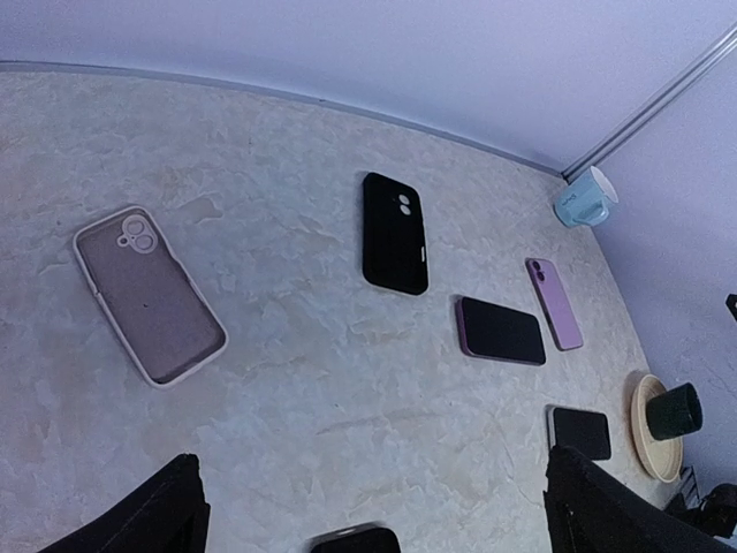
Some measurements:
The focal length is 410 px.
Q: please estimate depth for the surface at 357,93
A: 21.9 in
Q: Looking from the camera, how much further away is the surface at 601,164 than the surface at 128,466?
A: 24.1 in
Q: Which one is closer up, the surface at 69,323 or the surface at 617,432?
A: the surface at 69,323
Q: Is the surface at 413,78 out past 10 in from the camera?
A: yes
Q: i need the depth for the surface at 93,142
A: 12.8 in
Q: Give an estimate of the distance between the surface at 69,323 and the surface at 601,164.
A: 40.4 in
